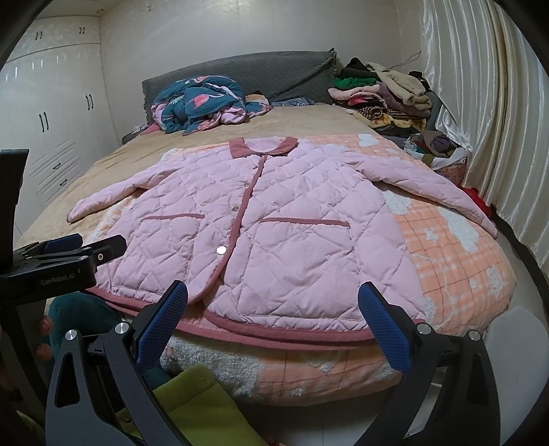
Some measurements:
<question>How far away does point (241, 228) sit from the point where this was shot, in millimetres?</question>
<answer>about 336 millimeters</answer>
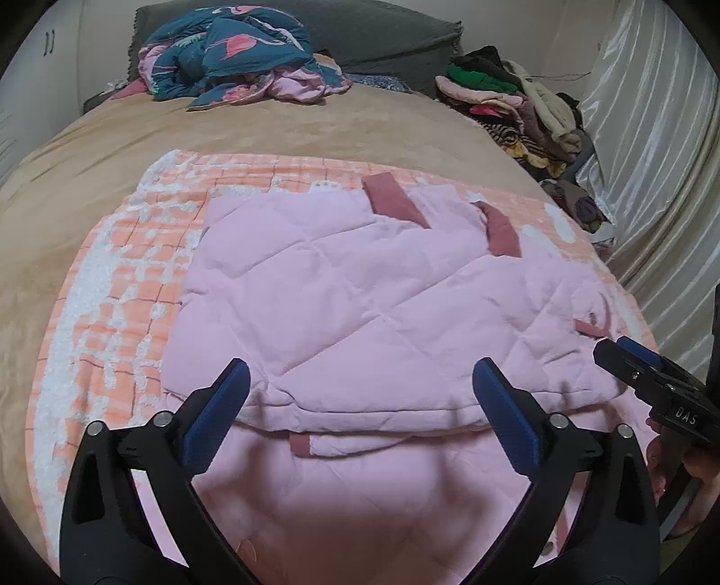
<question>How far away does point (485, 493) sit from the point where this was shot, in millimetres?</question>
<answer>about 135 millimeters</answer>
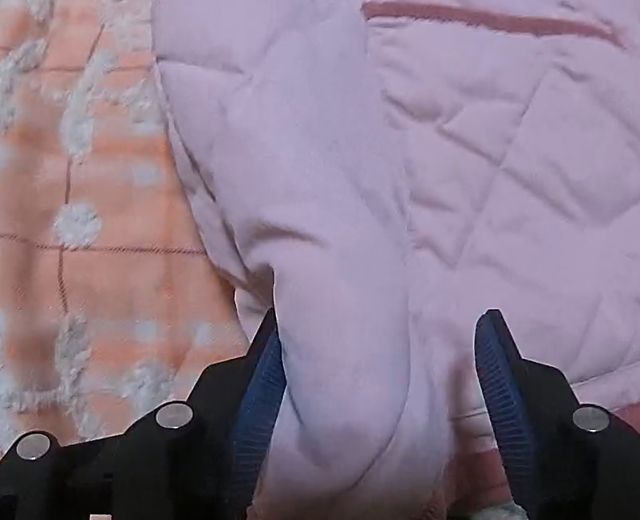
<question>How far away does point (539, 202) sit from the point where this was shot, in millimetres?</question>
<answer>about 164 millimeters</answer>
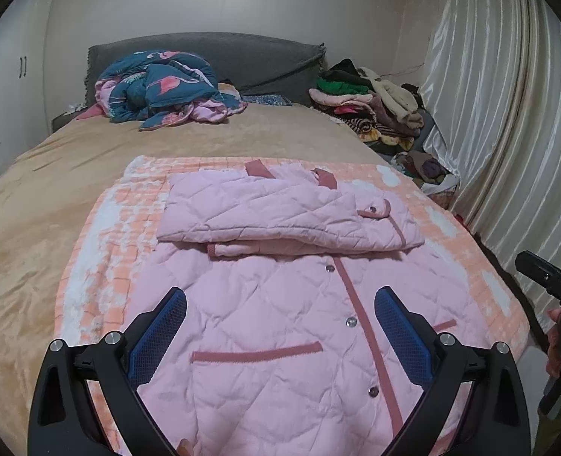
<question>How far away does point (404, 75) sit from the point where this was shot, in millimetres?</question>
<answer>about 1717 millimeters</answer>
